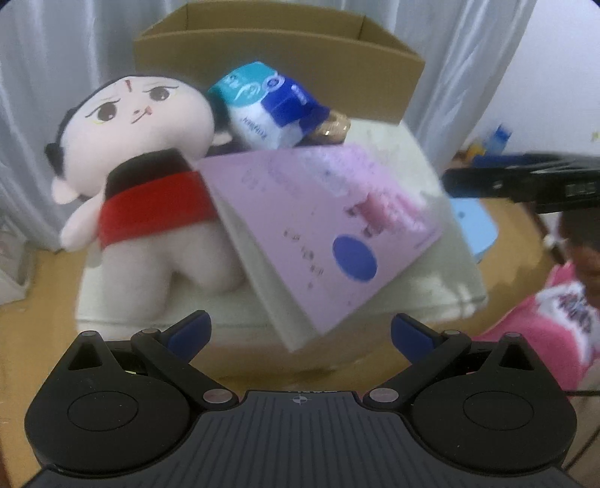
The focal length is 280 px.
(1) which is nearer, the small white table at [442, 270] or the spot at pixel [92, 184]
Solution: The spot at pixel [92, 184].
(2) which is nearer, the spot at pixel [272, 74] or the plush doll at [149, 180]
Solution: The plush doll at [149, 180].
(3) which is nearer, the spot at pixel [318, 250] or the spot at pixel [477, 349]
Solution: The spot at pixel [477, 349].
